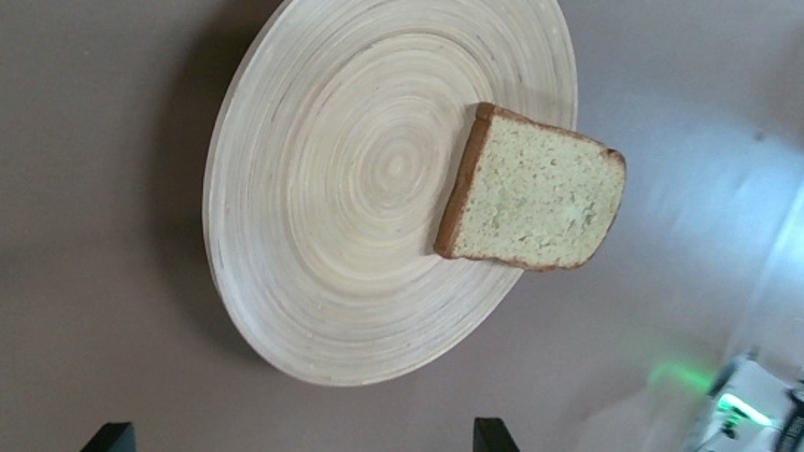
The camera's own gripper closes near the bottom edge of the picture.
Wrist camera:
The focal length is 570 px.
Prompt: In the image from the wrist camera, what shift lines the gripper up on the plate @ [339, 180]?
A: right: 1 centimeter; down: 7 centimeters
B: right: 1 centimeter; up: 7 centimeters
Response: B: right: 1 centimeter; up: 7 centimeters

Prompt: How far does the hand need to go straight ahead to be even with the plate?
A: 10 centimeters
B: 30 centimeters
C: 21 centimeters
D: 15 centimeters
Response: C: 21 centimeters

